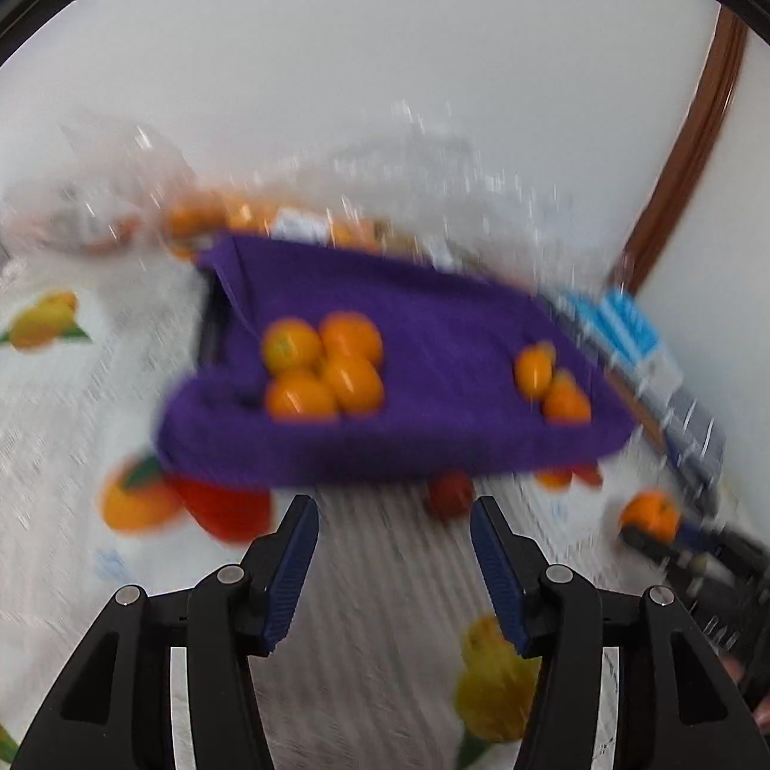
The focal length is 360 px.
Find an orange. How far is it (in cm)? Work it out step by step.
Location: (346, 332)
Opposite edges: (319, 328), (382, 343)
Apparent size = √((382 − 319)² + (343 − 328)²) = 65 px
Actual size ≈ 3.9 cm
Distance = focal length × actual size / apparent size = 360 × 3.9 / 65 = 21.6 cm
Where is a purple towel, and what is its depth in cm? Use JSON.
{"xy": [454, 332], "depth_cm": 31.3}
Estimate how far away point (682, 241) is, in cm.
50.2
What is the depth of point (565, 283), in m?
0.53
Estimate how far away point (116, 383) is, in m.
0.16
